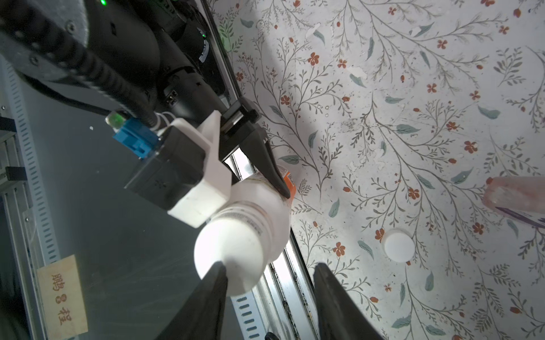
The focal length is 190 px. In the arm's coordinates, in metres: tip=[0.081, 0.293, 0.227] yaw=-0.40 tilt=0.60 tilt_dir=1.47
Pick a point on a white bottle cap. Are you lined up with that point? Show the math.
White bottle cap: at (233, 240)
Spot straight below the gripper: (297, 215)
Error right in the image ≈ -0.023 m
Error up in the image ≈ 0.013 m, ignoring height (the point only appears below the landing spot because of the viewpoint)
Image right, in the arm's axes = (cos(yaw), sin(yaw)) = (cos(-0.40), sin(-0.40)) = (0.921, -0.389)
Image up, in the arm's axes = (-sin(yaw), cos(yaw)) = (0.389, 0.921)
Move = error right * image right + error up * image up = -0.023 * (0.921, -0.389) + 0.013 * (0.389, 0.921) = (-0.016, 0.021) m
Target = tip + move = (0.081, 0.293) + (-0.016, 0.021) = (0.065, 0.314) m
Length of the move = sqrt((-0.016)^2 + 0.021^2) = 0.026 m
Lined up (within 0.02 m)? 0.026 >= 0.02, so no
